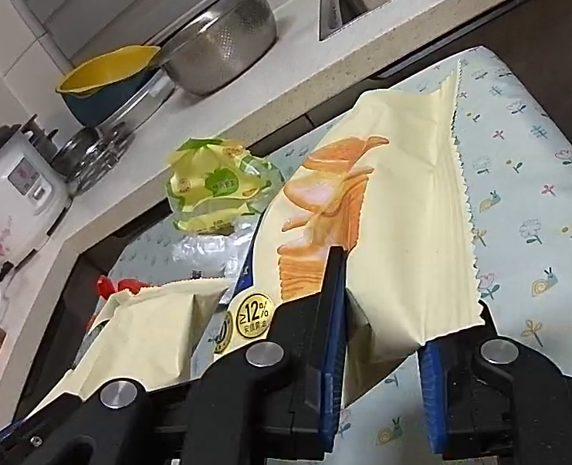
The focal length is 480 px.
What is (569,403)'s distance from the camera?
0.06m

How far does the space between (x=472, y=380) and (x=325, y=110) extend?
58.9 centimetres

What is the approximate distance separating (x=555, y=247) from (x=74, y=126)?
1.32 meters

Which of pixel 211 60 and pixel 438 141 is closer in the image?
pixel 438 141

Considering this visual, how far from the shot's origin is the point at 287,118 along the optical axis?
0.64 metres

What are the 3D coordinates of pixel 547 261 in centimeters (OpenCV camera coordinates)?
(16.8, 2.4, 28.0)

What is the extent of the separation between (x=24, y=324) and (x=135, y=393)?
72.5 cm

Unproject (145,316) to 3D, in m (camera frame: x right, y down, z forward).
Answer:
(-0.076, 0.046, 0.248)

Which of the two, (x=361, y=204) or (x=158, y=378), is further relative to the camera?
(x=158, y=378)

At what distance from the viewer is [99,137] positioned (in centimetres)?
114.7

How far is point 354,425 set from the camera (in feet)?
0.99

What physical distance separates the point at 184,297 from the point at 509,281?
8.00 inches

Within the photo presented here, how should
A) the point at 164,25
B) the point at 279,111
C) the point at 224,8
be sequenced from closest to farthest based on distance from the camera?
the point at 279,111
the point at 224,8
the point at 164,25

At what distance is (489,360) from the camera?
0.07m

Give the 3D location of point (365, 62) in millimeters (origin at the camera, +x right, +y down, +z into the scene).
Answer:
(99, -216, 579)

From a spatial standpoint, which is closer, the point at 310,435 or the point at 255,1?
the point at 310,435

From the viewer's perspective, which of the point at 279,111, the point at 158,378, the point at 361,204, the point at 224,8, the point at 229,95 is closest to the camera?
the point at 361,204

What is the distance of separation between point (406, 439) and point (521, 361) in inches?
8.84

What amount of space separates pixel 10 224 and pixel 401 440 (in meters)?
0.85

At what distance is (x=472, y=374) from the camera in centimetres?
7.7

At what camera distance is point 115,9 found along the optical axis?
1135 millimetres

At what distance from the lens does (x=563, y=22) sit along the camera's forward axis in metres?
0.52

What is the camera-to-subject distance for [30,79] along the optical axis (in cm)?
124.1
